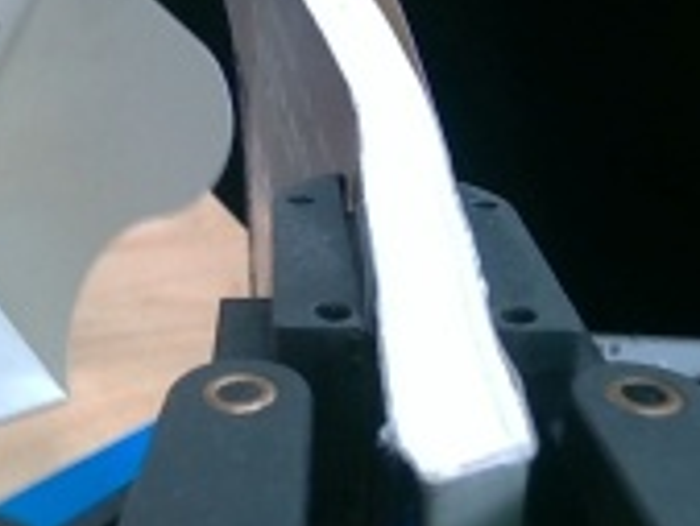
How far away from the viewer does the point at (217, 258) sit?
Seen from the camera, the point at (217, 258) lies at a depth of 0.607 metres.

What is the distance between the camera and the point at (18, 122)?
The picture puts the point at (18, 122) at a depth of 0.412 metres.

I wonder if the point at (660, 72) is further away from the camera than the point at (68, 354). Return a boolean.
True

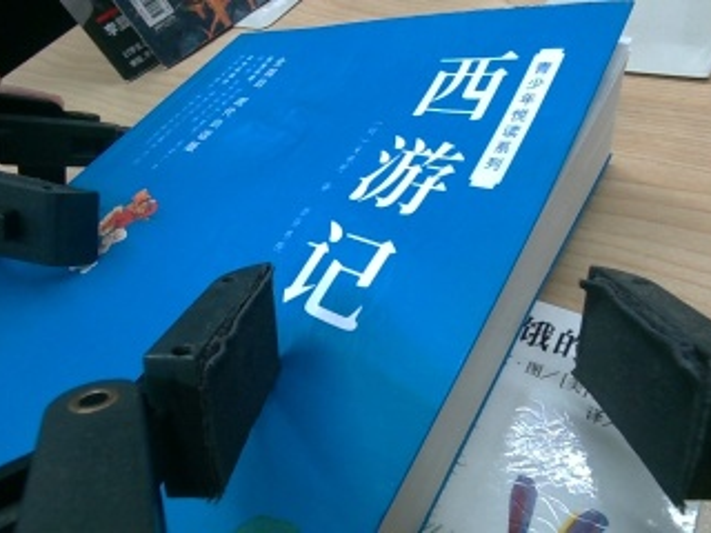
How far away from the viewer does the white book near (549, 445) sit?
Seen from the camera, the white book near (549, 445) lies at a depth of 0.107 metres.

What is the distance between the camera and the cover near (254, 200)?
The picture puts the cover near (254, 200) at a depth of 0.132 metres.

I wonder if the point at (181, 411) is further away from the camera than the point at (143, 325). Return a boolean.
False

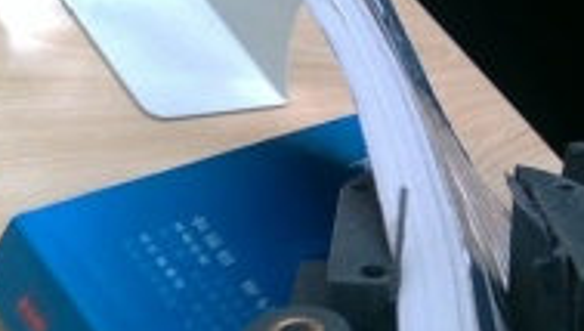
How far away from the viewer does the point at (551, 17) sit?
Seen from the camera, the point at (551, 17) lies at a depth of 1.194 metres.

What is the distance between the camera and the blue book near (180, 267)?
The picture puts the blue book near (180, 267) at a depth of 0.183 metres.

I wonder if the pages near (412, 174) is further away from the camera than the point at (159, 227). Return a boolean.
False

